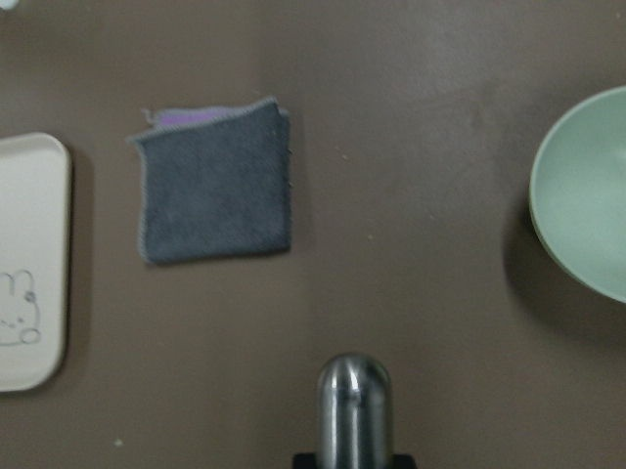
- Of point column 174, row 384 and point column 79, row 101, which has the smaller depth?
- Point column 174, row 384.
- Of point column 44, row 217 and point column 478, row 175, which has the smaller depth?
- Point column 478, row 175.
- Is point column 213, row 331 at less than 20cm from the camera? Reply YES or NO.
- NO.
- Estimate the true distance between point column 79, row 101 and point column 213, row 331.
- About 25cm.
